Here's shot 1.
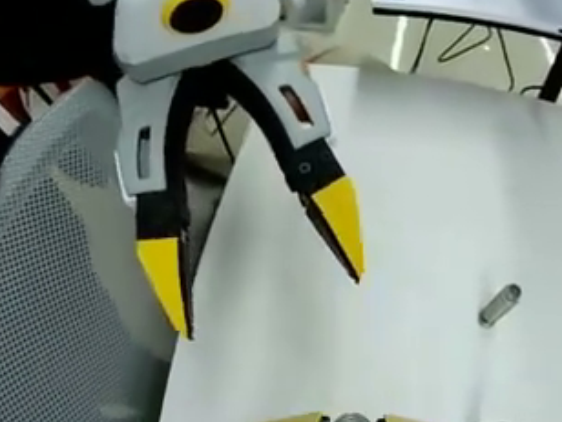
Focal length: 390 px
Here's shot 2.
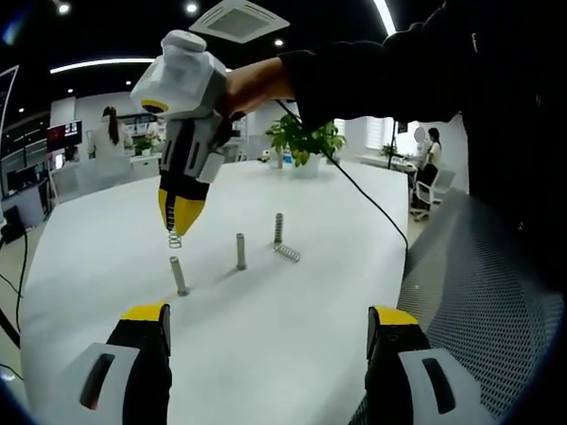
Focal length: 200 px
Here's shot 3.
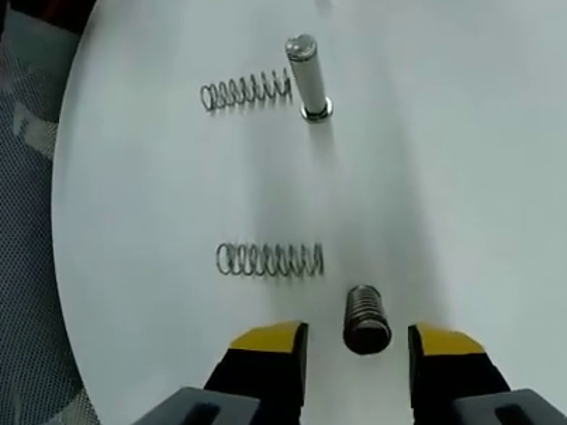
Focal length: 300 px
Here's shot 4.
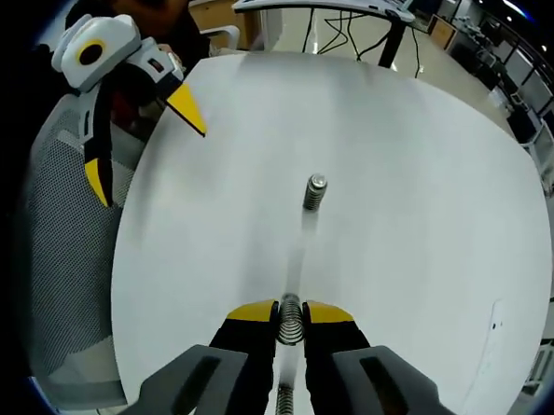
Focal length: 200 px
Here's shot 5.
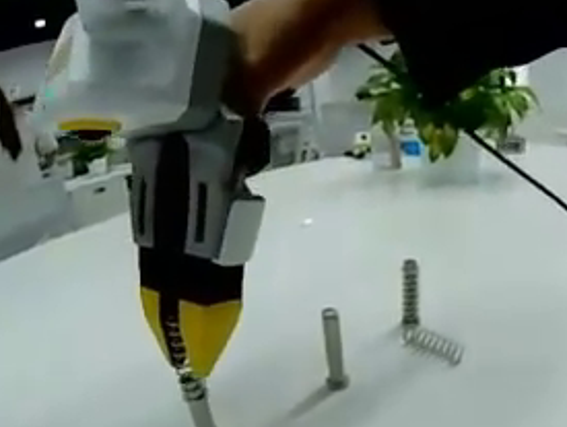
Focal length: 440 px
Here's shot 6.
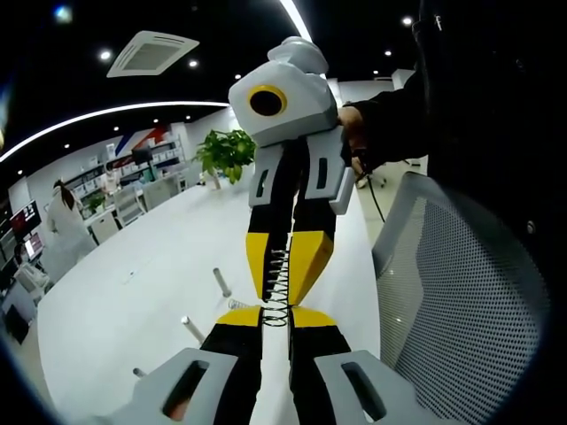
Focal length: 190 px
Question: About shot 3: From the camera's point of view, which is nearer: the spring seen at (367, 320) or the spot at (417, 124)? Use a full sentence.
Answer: Comparing the spring seen at (367, 320) with the spot at (417, 124), the nearer to the camera is the spring seen at (367, 320).

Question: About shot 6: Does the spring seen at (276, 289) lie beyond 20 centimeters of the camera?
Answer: nope

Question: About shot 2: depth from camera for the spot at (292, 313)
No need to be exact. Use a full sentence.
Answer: Along the camera's viewing axis, the spot at (292, 313) is 22 centimeters out.

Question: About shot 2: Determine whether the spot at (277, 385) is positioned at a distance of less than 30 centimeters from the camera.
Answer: yep

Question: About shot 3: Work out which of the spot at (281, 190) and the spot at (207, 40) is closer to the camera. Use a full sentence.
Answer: Out of the spot at (281, 190) and the spot at (207, 40), closest to the camera is the spot at (281, 190).

